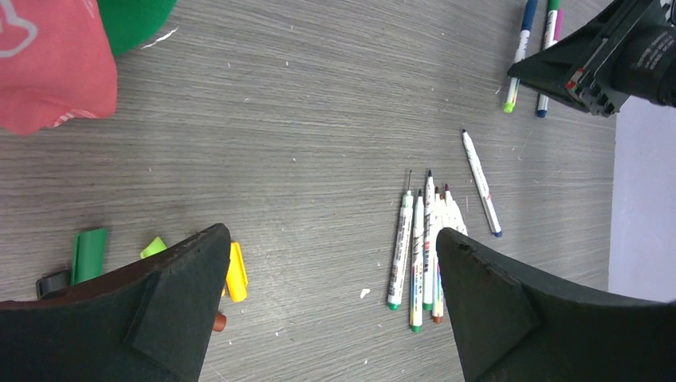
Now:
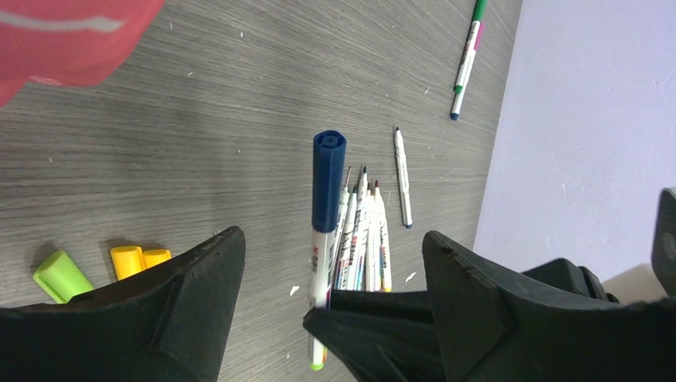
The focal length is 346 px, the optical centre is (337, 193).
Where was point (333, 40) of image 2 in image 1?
[376, 55]
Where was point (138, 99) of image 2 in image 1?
[208, 122]
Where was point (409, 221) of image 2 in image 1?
[497, 229]
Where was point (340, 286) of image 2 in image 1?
[416, 292]
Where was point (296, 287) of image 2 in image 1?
[366, 290]
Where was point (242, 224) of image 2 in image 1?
[302, 225]
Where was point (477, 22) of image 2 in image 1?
[553, 12]
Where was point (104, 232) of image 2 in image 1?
[188, 225]
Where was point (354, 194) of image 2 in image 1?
[420, 198]
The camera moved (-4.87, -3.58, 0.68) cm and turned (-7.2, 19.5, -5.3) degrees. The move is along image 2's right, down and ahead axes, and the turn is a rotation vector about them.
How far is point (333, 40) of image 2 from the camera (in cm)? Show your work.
Same point in image 1: (376, 55)
Lens distortion: small
Corrected for the turn = (376, 55) rotated by (7.2, -19.5, 5.3) degrees = (271, -2)
Shift in x = 271 - 333 = -62 px
Pixels from centre = 271 - 337 = -66 px
Depth = (focal length * move right - pixels from centre * move ahead) / shift = (346 * (-4.87) - (-66) * 0.68) / (-62) = (-1685.02 - (-44.88)) / (-62) = -1640.14 / (-62) = 26.5 cm
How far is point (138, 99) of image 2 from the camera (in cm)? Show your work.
Same point in image 1: (208, 122)
Lens distortion: small
Corrected for the turn = (208, 122) rotated by (7.2, -19.5, 5.3) degrees = (50, 32)
Shift in x = 50 - 138 = -88 px
Pixels from centre = 50 - 337 = -287 px
Depth = (focal length * move right - pixels from centre * move ahead) / shift = (346 * (-4.87) - (-287) * 0.68) / (-88) = (-1685.02 - (-195.16)) / (-88) = -1489.86 / (-88) = 16.9 cm
